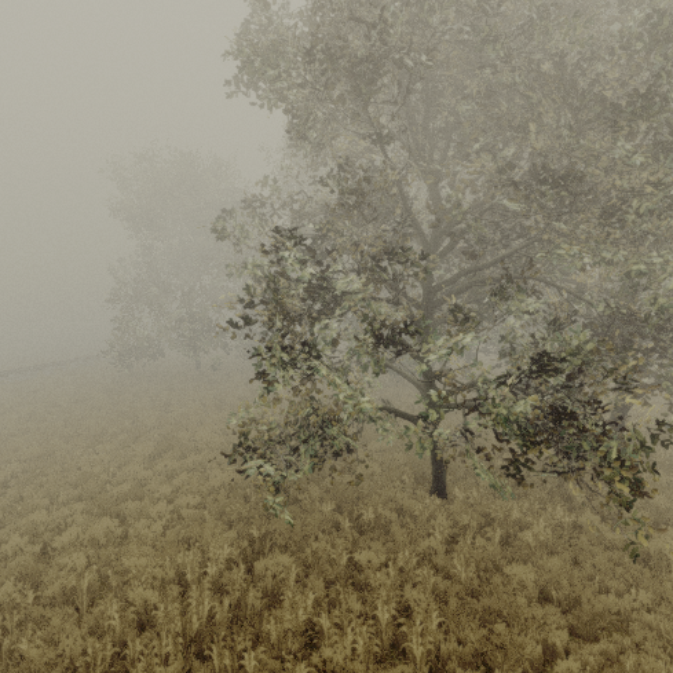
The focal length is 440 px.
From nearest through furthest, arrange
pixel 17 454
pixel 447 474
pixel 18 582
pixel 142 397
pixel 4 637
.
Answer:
pixel 4 637 → pixel 18 582 → pixel 447 474 → pixel 17 454 → pixel 142 397

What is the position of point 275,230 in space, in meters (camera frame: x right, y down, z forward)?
(-1.08, -1.87, 7.46)

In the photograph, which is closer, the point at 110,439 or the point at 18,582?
the point at 18,582

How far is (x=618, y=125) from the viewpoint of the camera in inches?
288

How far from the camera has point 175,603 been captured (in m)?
7.21

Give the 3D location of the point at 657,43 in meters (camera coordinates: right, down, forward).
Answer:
(5.74, -5.31, 7.81)

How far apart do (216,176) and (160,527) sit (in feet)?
85.1

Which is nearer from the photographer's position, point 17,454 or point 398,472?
point 398,472

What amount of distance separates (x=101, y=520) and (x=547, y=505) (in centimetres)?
1033

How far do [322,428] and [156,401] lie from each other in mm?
17854

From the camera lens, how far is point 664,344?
10.4 m

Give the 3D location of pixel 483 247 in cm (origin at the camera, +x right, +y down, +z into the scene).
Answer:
(415, -261, 1263)

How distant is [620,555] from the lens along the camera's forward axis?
924 cm

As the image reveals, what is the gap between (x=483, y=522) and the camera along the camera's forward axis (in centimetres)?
1005

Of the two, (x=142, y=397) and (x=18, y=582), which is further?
(x=142, y=397)

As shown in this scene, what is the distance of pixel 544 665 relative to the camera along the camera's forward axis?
7.07 meters

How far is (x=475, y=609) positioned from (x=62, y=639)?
6.46 m

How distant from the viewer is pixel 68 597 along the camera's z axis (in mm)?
8167

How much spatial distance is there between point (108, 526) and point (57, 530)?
111 centimetres

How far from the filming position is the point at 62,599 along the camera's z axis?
26.6 ft

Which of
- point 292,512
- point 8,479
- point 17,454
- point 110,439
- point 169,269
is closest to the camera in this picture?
point 292,512

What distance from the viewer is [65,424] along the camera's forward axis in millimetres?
19363

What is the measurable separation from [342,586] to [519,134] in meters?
9.23
